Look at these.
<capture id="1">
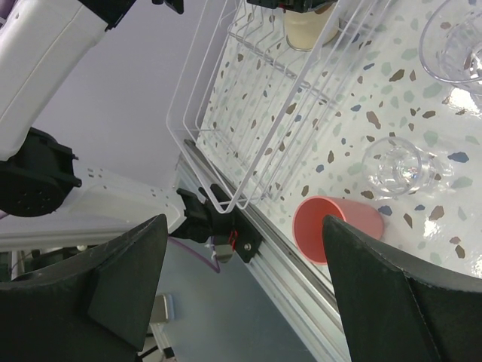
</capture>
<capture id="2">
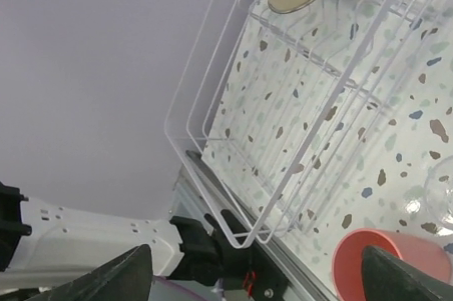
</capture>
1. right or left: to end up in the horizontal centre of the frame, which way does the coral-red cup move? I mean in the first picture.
left
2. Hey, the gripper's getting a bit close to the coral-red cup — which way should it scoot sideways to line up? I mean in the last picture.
right
